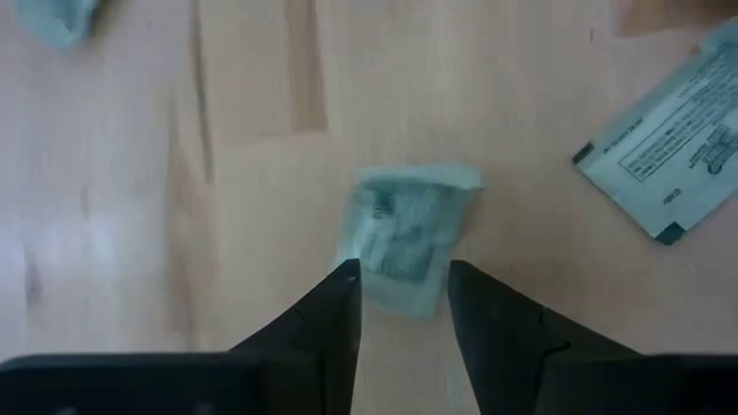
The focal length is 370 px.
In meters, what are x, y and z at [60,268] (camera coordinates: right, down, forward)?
(-0.121, 0.022, 0.143)

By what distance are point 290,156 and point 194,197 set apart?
0.039 metres

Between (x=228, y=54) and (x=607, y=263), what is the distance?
13.7 centimetres

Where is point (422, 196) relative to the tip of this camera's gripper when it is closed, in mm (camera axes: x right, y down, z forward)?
(5, -23, 1)

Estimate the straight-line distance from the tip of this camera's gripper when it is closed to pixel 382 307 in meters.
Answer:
0.014

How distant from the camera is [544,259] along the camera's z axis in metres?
0.106

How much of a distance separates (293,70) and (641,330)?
5.09 inches

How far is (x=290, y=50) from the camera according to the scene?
0.125 meters

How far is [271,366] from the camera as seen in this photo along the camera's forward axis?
0.123ft

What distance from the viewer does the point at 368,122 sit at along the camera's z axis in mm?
118

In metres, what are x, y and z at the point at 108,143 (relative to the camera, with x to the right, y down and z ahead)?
(-0.100, -0.026, 0.140)

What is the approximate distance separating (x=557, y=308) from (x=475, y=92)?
0.219 ft

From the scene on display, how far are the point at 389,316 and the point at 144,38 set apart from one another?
0.134 m

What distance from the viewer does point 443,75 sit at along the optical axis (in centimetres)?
11.3

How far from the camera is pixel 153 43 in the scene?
136 mm

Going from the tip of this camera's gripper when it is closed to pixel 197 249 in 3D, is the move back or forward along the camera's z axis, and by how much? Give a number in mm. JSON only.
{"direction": "forward", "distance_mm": 21}

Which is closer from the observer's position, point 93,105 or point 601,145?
point 601,145

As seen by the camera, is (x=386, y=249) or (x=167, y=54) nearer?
(x=386, y=249)

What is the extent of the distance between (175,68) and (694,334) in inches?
7.14

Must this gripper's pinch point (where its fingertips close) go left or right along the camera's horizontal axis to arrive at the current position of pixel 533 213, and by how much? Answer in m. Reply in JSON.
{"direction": "right", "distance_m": 0.036}

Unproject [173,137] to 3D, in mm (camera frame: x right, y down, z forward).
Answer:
(-72, -27, 134)

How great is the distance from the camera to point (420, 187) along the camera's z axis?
111mm

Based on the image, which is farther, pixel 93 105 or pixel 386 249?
pixel 93 105

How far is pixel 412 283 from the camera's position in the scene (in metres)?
0.112

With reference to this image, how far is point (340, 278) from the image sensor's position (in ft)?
0.297
